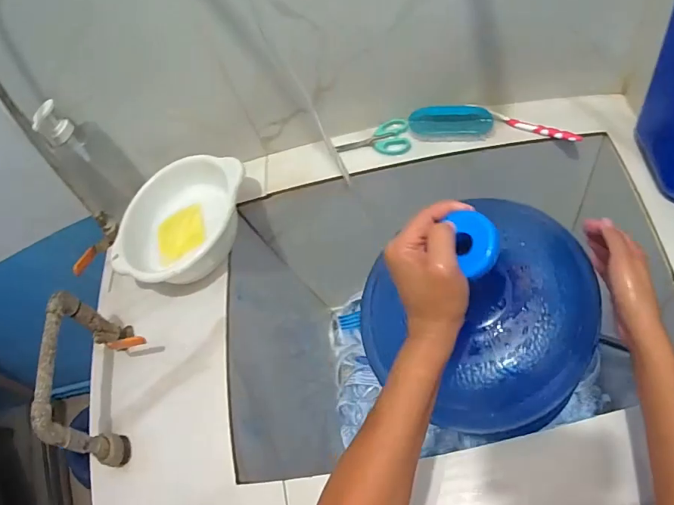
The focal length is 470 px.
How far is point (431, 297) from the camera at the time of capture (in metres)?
0.331

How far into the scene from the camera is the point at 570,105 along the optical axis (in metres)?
0.644

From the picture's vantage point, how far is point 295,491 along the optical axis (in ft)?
1.584

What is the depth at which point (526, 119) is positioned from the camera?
64.0cm

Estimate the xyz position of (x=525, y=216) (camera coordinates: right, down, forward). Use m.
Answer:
(0.198, -0.041, 0.466)

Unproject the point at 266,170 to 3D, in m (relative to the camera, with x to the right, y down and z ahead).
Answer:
(-0.117, -0.132, 0.742)

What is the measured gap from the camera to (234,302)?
2.153 ft

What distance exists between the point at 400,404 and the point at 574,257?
0.248 m

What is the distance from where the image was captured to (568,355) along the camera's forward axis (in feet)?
1.301

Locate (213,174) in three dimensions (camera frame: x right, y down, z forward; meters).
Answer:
(-0.181, -0.112, 0.649)

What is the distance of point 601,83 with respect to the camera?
0.621m

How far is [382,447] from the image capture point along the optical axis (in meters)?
0.322

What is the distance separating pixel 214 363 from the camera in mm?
597
